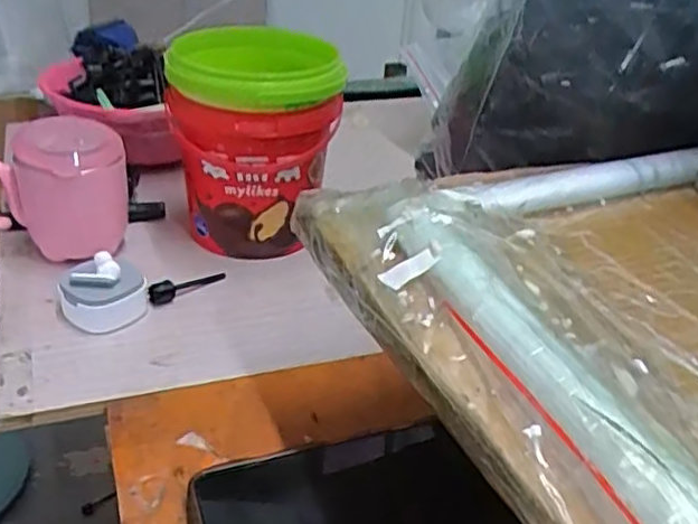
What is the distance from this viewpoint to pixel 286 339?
1.642 feet

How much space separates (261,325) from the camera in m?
0.512

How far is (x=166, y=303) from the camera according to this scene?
1.737 feet

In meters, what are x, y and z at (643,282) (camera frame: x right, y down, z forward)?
(0.129, 0.009, 0.324)

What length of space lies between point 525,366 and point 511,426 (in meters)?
0.022

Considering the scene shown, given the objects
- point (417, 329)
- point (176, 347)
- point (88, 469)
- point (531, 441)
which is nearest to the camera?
point (531, 441)

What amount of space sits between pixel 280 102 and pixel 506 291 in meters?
0.284

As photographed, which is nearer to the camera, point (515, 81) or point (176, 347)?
point (515, 81)

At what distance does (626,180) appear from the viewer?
39.5 centimetres

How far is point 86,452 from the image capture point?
1.357m

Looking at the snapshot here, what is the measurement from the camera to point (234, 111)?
1.692ft

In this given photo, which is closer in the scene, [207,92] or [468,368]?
[468,368]

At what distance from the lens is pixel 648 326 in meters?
0.294

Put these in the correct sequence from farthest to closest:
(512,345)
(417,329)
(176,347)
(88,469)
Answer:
(88,469), (176,347), (417,329), (512,345)

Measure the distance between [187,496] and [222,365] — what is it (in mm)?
114

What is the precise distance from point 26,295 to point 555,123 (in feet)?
1.272

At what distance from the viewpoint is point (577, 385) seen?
23.7cm

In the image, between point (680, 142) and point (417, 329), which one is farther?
point (680, 142)

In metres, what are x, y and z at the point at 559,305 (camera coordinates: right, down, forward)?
(0.083, 0.017, 0.293)

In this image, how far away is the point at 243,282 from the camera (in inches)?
22.33

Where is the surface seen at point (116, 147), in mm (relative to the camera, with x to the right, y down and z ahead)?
(-179, -88, 554)

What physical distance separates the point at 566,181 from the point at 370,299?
138 millimetres

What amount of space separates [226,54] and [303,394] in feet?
1.041
